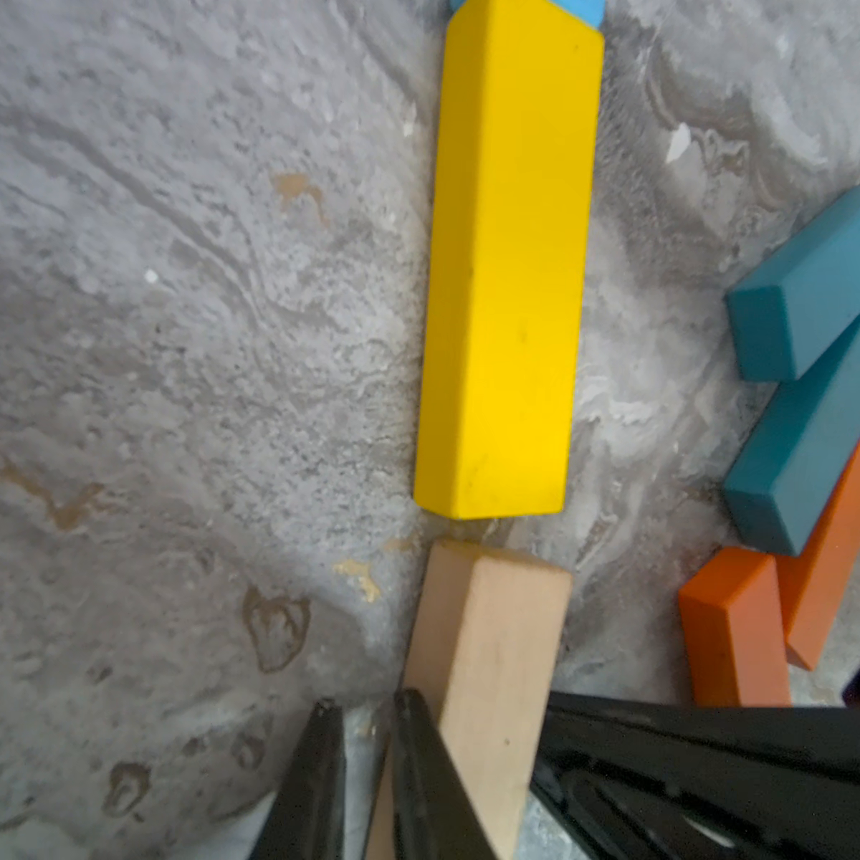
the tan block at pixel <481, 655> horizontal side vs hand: right
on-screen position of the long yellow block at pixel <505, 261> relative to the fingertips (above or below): above
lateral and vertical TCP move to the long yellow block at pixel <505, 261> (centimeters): right: 2.4 / up: 7.6
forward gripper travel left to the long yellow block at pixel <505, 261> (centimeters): 2.9
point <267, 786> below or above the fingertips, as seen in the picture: below
